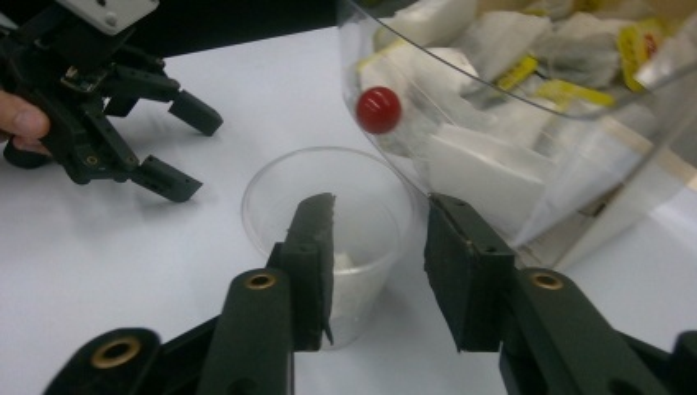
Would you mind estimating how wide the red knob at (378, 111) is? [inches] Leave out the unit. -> 0.6
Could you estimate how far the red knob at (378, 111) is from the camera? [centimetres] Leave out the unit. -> 12.6
